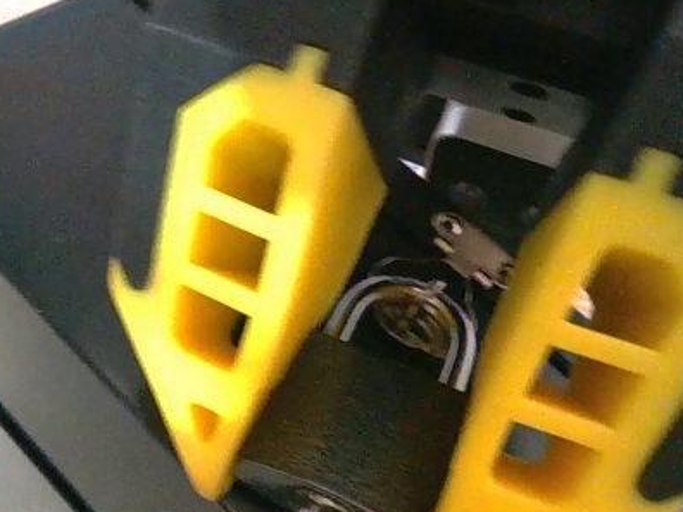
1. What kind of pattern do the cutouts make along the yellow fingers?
A ladder-like row of openings
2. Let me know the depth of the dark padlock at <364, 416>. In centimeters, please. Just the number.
9.5
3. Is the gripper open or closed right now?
Open, with its fingers apart
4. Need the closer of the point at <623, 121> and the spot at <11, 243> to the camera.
point at <623, 121>
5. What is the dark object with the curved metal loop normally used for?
It looks like a padlock, which is used to lock things shut.
